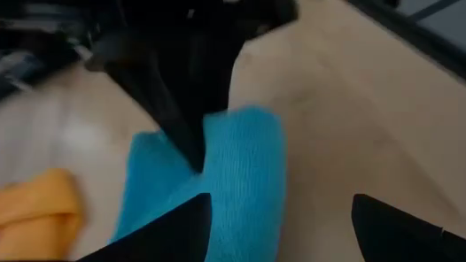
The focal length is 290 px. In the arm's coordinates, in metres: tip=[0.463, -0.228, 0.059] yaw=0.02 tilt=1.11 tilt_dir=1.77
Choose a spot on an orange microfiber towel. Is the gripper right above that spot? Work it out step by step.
Orange microfiber towel: pixel (30, 214)
Spot straight below the gripper: (316, 260)
Offset right in the picture ≈ -0.205 m
Offset up in the picture ≈ 0.054 m
Picture right, in the arm's axes = (cos(yaw), sin(yaw)) = (cos(0.02), sin(0.02)) = (1.000, 0.020)
Picture up, in the arm's axes = (-sin(yaw), cos(yaw)) = (-0.020, 1.000)
Move = offset right * picture right + offset up * picture up = -0.205 * (1.000, 0.020) + 0.054 * (-0.020, 1.000) = (-0.206, 0.050) m
New position = tip + move = (0.463, -0.228) + (-0.206, 0.050) = (0.257, -0.178) m
Length of the move = sqrt((-0.206)^2 + 0.050^2) = 0.212 m
Lined up (within 0.02 m)? 0.212 >= 0.02, so no
